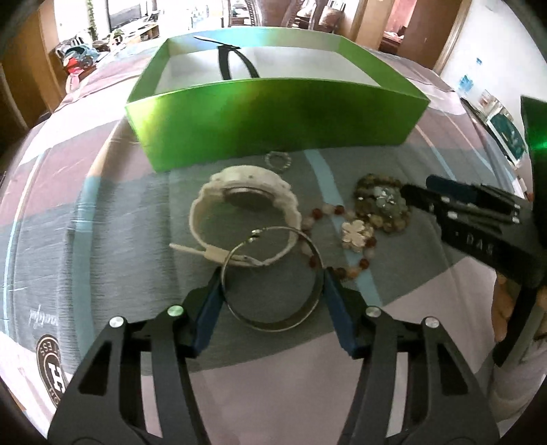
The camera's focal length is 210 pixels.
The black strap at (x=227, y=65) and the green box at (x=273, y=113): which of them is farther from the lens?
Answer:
The black strap
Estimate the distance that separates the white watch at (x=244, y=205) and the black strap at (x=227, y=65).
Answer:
15.0 centimetres
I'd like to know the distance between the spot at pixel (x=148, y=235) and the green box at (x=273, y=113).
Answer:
12.7 centimetres
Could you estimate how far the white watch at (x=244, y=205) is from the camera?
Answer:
15.1 centimetres
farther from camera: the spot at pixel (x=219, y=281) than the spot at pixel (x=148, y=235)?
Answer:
No
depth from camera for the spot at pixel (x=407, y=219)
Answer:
15.5 centimetres
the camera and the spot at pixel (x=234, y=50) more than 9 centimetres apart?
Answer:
Yes
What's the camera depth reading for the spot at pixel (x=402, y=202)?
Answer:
15.9 centimetres
